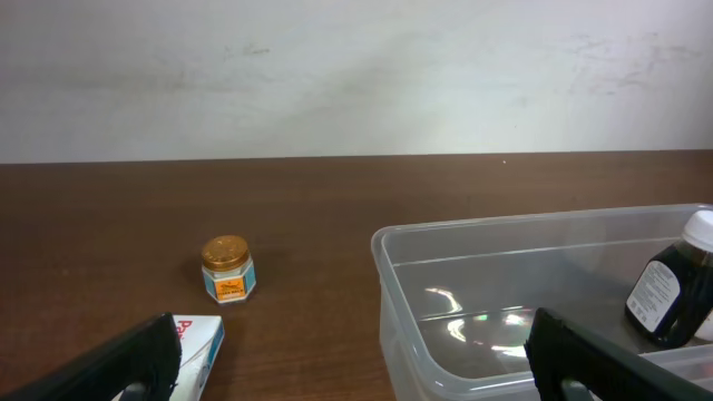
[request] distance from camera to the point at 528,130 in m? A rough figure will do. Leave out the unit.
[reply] 0.67
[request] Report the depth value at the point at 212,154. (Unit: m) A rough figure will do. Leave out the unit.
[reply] 0.59
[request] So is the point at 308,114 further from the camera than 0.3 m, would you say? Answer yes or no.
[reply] yes
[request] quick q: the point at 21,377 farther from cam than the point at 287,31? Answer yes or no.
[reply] no
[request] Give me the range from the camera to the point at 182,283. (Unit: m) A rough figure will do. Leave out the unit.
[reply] 0.34
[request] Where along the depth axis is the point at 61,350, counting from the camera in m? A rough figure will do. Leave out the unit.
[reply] 0.28
